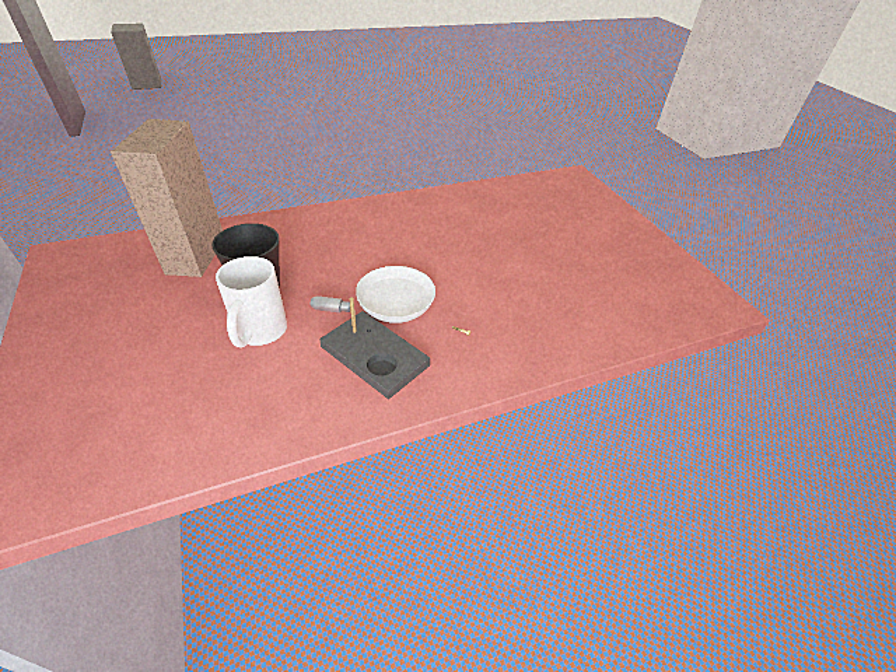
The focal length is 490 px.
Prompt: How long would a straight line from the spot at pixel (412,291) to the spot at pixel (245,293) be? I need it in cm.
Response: 23.0 centimetres

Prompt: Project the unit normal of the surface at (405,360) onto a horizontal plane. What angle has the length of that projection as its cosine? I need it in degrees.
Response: 90 deg

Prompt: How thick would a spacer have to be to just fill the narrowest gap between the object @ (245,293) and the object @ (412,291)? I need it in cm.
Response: 9.5 centimetres

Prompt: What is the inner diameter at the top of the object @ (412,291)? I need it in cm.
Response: 10.7 centimetres

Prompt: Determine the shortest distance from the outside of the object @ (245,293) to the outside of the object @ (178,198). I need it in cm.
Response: 11.3 centimetres

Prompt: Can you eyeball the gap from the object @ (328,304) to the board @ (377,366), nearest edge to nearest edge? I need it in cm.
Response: 1.8 centimetres

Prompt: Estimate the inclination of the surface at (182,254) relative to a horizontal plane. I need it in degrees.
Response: 90 deg

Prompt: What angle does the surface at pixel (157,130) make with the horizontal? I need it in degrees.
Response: 0 deg

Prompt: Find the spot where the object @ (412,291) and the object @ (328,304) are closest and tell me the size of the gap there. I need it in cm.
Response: 1.0 centimetres

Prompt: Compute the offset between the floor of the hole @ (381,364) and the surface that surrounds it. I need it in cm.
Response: 1.4 centimetres

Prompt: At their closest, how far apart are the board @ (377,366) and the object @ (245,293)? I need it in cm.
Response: 5.6 centimetres

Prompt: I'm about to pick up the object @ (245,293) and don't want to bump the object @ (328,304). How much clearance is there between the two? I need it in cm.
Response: 3.6 centimetres

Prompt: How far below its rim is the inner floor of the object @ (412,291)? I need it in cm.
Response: 1.6 centimetres

